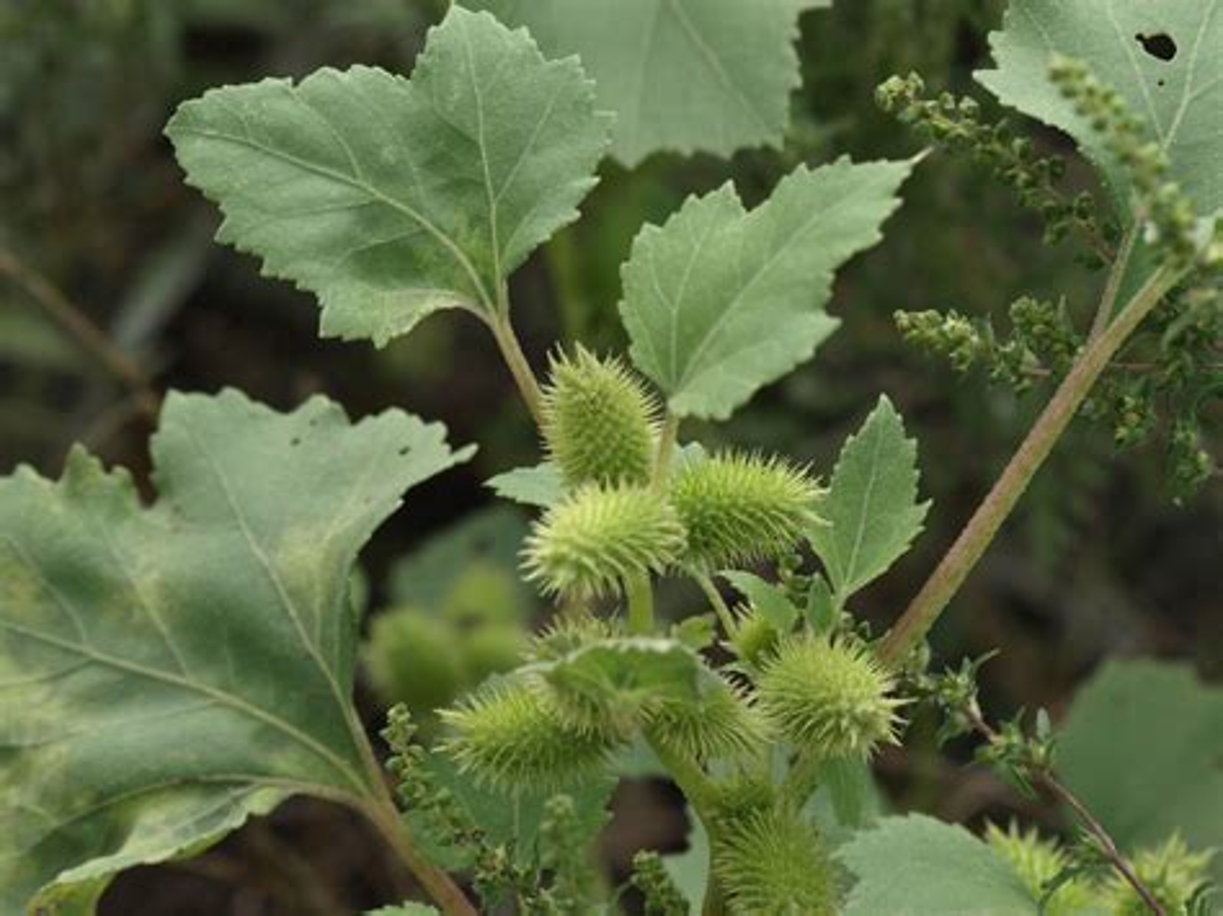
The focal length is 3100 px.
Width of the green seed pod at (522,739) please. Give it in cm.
1.4 centimetres.
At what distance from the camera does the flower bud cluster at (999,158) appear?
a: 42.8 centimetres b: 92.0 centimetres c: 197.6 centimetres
a
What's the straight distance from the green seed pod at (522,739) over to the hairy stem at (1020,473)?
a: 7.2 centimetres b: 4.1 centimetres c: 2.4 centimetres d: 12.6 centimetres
a
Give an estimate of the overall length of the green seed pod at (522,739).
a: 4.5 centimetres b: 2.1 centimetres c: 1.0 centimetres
b
